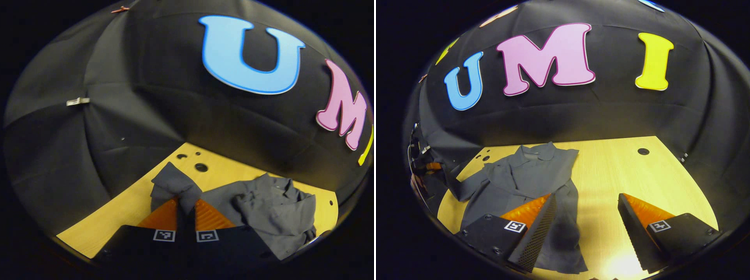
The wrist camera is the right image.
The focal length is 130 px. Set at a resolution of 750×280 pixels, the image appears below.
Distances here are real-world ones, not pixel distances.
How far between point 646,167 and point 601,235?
1.044 ft

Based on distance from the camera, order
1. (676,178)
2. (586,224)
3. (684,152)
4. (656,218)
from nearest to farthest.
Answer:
(656,218) < (586,224) < (676,178) < (684,152)

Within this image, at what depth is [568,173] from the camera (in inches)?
16.41

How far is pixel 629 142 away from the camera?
0.55m

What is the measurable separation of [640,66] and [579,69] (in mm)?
227

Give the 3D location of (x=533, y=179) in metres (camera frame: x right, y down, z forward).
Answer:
(-0.113, 0.160, 0.432)

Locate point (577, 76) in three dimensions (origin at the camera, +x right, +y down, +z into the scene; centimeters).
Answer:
(4.1, -24.7, 37.4)

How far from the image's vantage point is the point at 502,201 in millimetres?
347

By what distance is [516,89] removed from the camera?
0.42 metres

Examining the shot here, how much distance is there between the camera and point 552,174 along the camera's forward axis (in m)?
0.43

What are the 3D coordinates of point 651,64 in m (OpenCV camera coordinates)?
(0.303, -0.330, 0.291)

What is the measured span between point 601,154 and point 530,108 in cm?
37.3

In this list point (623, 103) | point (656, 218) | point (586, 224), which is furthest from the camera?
point (623, 103)

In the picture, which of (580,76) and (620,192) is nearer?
(620,192)

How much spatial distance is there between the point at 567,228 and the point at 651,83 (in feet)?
2.02

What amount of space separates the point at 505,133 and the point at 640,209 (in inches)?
26.31

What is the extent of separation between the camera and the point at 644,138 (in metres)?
0.55

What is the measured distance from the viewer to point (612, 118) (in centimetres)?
50.0

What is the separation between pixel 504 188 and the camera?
0.39 meters

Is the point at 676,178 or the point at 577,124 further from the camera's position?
the point at 577,124

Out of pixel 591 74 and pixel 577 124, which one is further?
pixel 577 124

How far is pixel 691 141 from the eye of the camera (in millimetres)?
462

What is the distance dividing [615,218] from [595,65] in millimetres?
531
